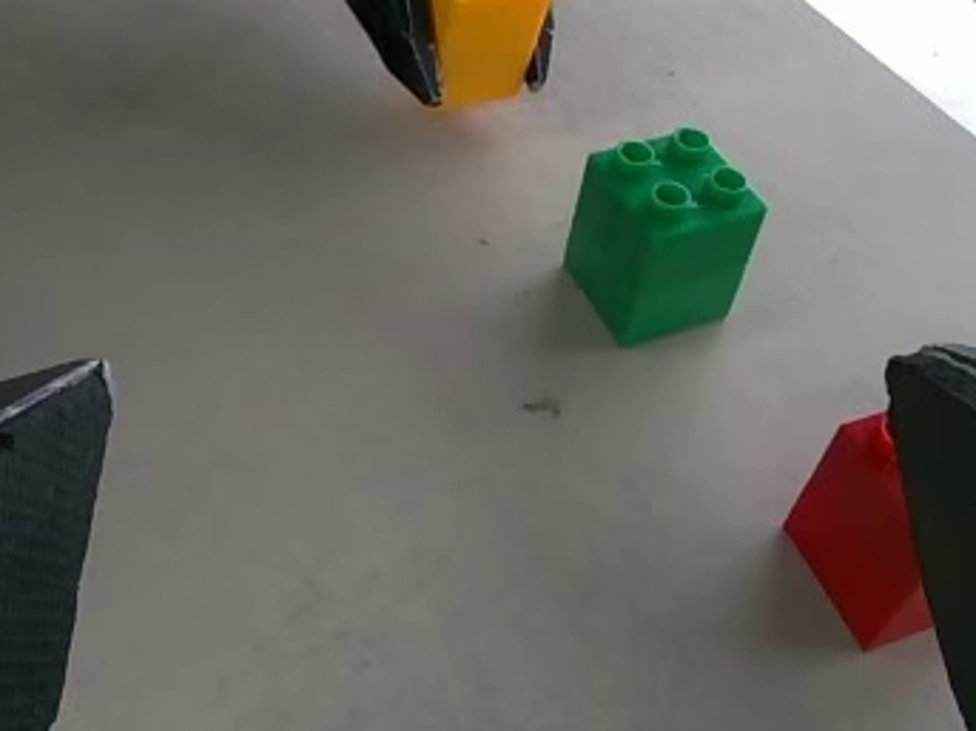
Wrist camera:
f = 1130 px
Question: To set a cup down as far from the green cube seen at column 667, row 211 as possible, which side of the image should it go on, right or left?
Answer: left

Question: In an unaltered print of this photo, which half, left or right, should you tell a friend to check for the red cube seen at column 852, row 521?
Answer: right

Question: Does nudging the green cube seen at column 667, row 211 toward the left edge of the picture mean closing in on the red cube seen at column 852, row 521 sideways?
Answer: no

